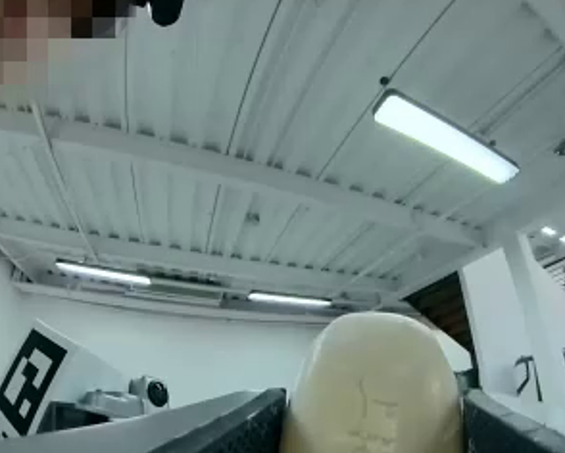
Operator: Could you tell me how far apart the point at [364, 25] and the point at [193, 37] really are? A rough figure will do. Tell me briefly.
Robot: The point at [364, 25] and the point at [193, 37] sit about 3 ft from each other.
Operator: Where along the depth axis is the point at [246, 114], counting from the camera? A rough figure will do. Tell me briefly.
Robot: The camera sees the point at [246, 114] at a depth of 6 ft.
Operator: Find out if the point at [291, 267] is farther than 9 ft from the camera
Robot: yes
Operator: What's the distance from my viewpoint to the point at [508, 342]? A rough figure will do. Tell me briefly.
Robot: The point at [508, 342] has a depth from the camera of 9 ft.
